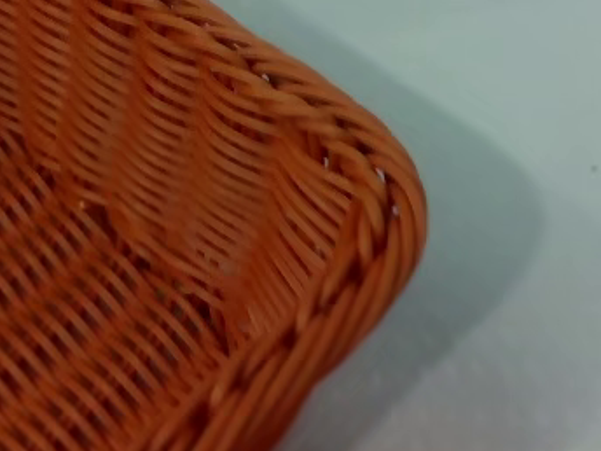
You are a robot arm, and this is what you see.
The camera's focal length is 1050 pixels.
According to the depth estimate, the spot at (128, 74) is 34.1 centimetres from the camera.
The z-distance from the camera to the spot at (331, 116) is 30.3 centimetres.
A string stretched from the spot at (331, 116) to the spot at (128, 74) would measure 7.8 centimetres.
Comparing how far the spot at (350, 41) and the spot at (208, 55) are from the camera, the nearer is the spot at (208, 55).
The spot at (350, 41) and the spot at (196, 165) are 13.8 centimetres apart.
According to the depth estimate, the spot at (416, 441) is 37.1 centimetres from the camera.
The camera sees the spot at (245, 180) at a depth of 33.0 centimetres.
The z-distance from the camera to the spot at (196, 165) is 34.1 centimetres.
